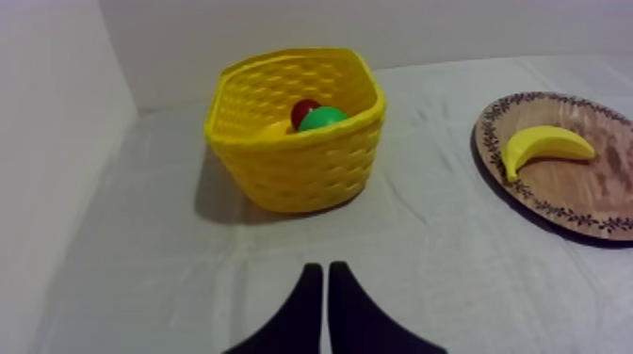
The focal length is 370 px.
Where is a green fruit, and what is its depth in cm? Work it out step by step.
Position in the image: (326, 112)
Edge pixels: (301, 121), (342, 111)
Size in pixels = sqrt((342 - 301)**2 + (121 - 111)**2) = 42 px
Physical size ~ 5.1 cm
Distance from the camera = focal length * physical size / size in pixels = 370 * 5.1 / 42 = 44.9 cm
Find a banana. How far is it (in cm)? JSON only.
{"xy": [542, 140], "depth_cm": 37.6}
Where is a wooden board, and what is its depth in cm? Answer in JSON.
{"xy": [576, 193], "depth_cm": 33.7}
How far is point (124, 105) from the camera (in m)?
0.62
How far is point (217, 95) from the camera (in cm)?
42.6
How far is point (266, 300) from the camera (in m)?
0.32
